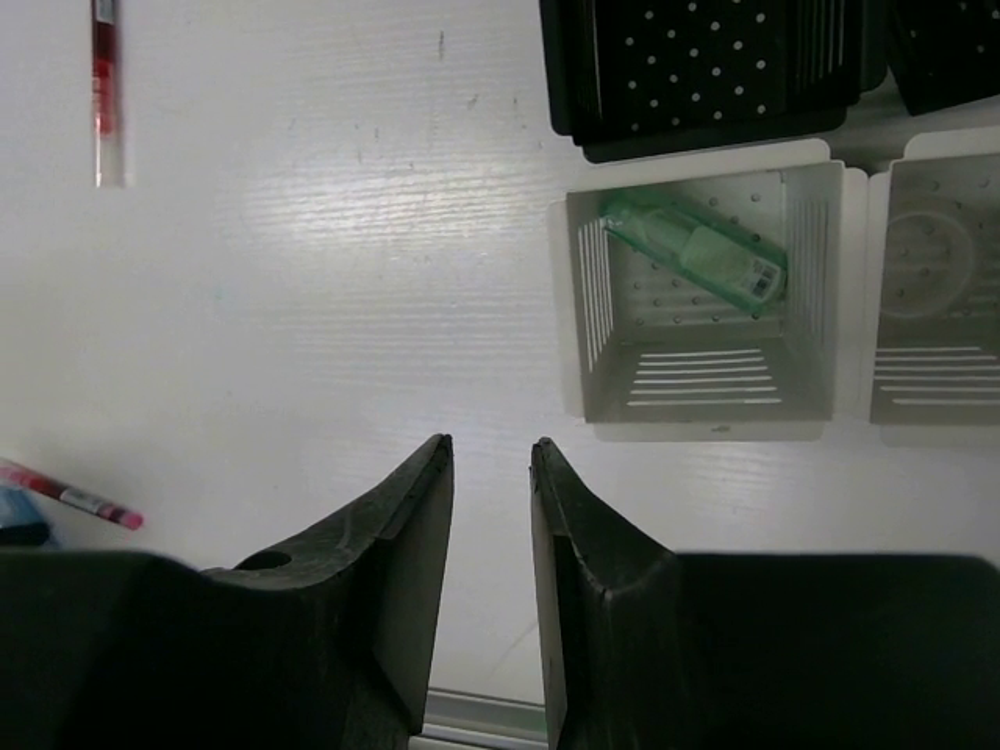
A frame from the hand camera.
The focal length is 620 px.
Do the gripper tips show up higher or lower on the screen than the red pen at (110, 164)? lower
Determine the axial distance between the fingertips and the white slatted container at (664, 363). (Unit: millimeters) 86
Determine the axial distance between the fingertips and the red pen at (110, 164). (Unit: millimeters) 224
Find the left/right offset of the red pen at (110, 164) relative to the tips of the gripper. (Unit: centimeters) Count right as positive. -22.2
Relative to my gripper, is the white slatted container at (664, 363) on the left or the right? right
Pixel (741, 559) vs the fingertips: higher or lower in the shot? lower
